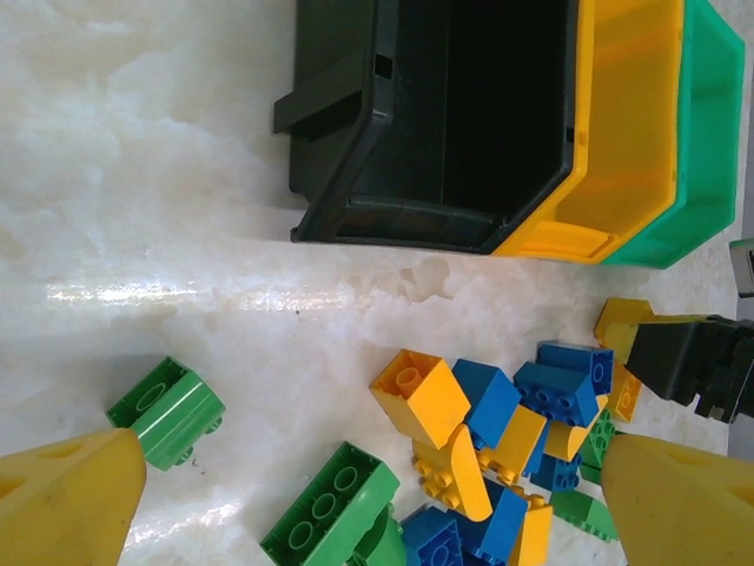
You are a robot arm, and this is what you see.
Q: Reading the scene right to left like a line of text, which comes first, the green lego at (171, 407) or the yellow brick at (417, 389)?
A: The yellow brick.
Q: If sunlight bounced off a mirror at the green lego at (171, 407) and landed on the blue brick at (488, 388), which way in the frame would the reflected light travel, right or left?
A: Right.
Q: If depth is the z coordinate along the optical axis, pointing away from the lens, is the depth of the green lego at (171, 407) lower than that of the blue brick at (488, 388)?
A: Yes.
